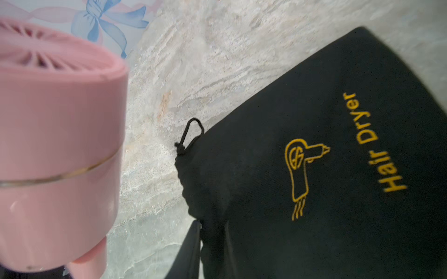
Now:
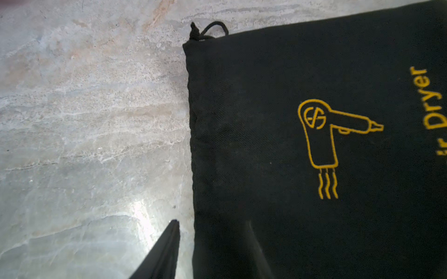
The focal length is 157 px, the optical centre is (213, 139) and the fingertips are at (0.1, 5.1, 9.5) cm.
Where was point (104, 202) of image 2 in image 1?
[162, 238]
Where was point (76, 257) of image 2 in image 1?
[157, 271]
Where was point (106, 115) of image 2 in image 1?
[151, 184]
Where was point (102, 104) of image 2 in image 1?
[148, 177]
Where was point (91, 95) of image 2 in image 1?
[141, 173]
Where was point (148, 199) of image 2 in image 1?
[183, 232]
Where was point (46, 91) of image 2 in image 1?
[120, 175]
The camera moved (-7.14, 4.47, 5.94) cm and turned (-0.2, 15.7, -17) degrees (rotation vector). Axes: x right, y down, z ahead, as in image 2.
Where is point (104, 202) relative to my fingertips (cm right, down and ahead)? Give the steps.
In image 1: (162, 238)
Lens distortion: small, but non-square pixels can throw off triangulation
Depth by eye ≈ 12.7 cm
Right of the camera ≈ -8.8 cm
Down from the camera ≈ 4.8 cm
From the fingertips = (right, down, depth) - fingertips = (-8.8, 4.8, 12.7) - (0.1, 5.1, 9.5) = (-8.9, -0.3, 3.2) cm
Would the fingertips close on that exact spot? no
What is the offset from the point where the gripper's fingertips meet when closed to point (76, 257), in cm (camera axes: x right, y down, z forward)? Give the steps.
In image 1: (157, 271)
Lens distortion: small, but non-square pixels can throw off triangulation
Depth by eye ≈ 11.4 cm
Right of the camera ≈ -10.0 cm
Down from the camera ≈ 8.0 cm
From the fingertips = (right, down, depth) - fingertips = (-10.0, 8.0, 11.4) - (0.1, 5.1, 9.5) = (-10.1, 2.9, 1.9) cm
Would the fingertips close on that exact spot? no
